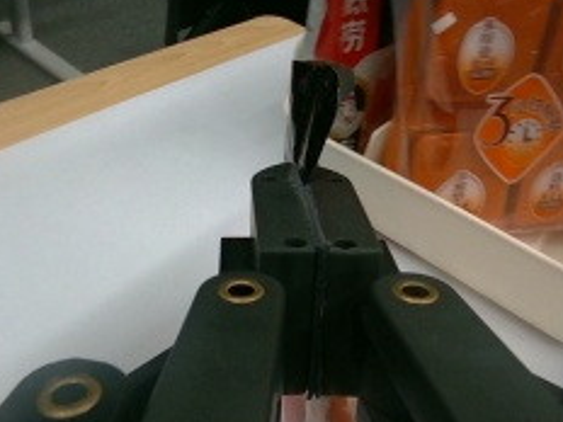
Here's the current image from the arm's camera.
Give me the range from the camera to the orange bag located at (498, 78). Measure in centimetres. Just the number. 28.3
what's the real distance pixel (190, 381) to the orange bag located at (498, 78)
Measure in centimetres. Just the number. 27.1
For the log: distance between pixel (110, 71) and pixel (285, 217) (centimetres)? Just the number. 39.8
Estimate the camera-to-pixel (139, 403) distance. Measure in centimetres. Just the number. 6.3
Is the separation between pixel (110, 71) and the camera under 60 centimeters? Yes.
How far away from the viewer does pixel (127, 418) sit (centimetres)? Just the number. 5.9
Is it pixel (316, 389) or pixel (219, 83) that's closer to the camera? pixel (316, 389)
